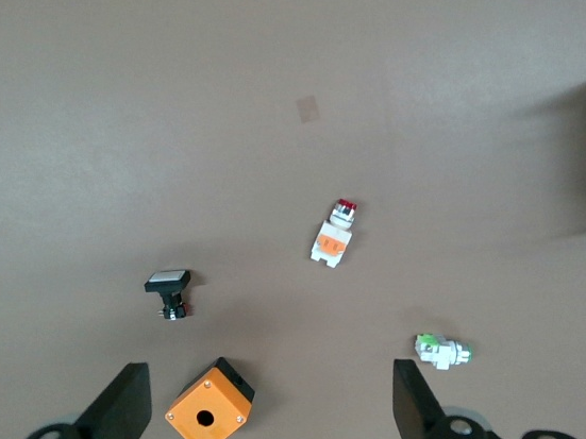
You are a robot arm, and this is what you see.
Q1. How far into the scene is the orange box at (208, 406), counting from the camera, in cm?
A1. 49.7 cm

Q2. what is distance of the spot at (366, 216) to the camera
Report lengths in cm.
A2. 51.8 cm

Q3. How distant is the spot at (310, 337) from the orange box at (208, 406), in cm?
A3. 14.9 cm

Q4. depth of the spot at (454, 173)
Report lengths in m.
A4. 0.502 m

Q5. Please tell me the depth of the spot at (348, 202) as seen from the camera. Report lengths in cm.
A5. 50.7 cm

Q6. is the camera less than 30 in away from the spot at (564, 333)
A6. Yes

